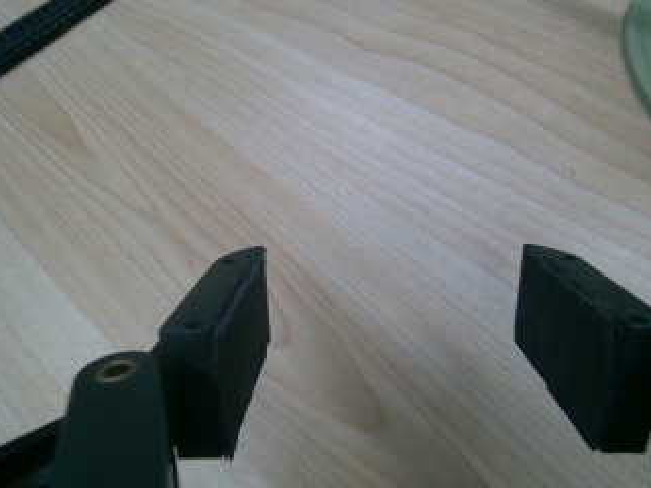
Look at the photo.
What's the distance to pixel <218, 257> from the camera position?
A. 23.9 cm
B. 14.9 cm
B.
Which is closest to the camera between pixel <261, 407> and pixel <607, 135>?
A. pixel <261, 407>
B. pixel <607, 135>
A.
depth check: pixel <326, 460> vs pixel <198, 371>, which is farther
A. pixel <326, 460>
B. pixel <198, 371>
A.
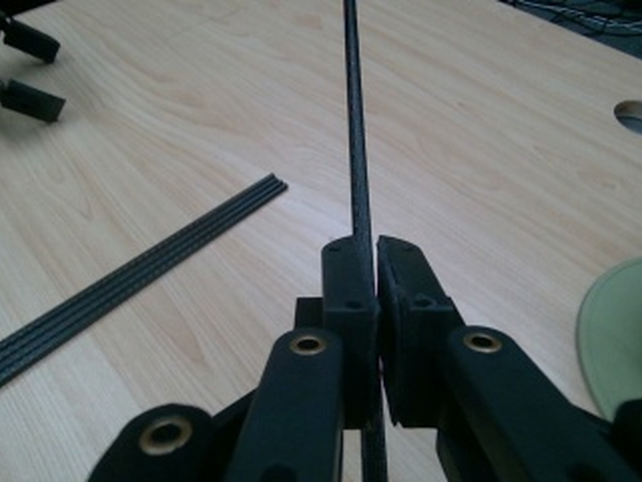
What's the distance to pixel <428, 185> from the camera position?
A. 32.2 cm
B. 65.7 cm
A.
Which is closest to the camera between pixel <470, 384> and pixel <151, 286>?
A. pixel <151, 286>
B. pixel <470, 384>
B.
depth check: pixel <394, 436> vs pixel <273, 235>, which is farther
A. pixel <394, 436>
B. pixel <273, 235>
B.
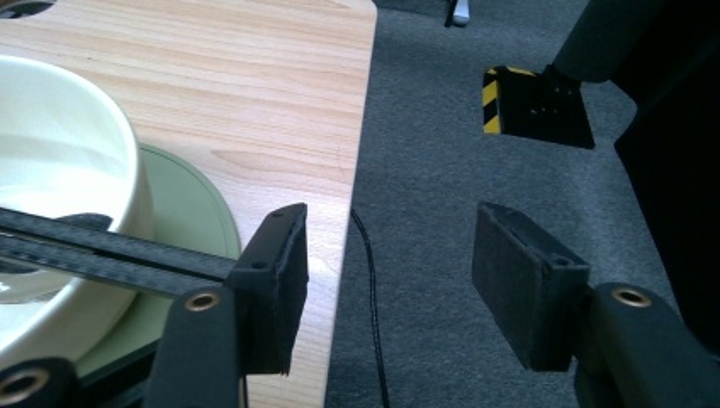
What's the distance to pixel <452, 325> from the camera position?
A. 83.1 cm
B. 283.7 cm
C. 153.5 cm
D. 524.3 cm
A.
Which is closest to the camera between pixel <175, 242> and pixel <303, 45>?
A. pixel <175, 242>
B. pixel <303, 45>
A.
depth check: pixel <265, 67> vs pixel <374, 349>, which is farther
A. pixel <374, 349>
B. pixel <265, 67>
A.
